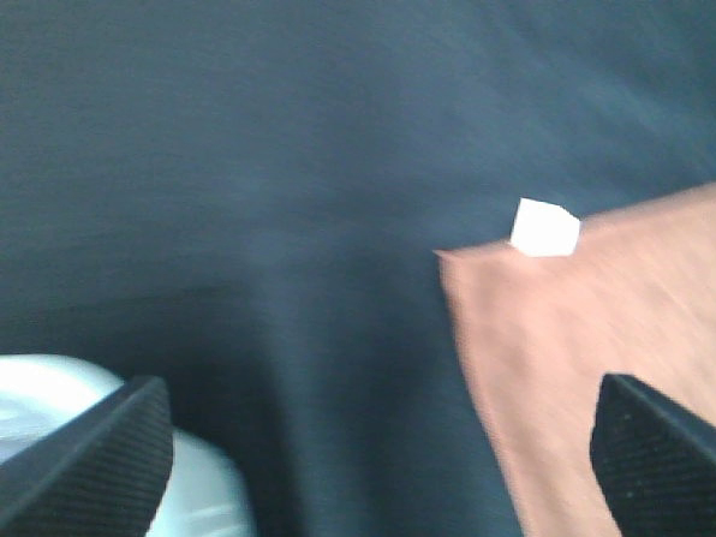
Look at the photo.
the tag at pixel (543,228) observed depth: 42 cm
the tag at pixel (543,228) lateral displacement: Right: 12 cm
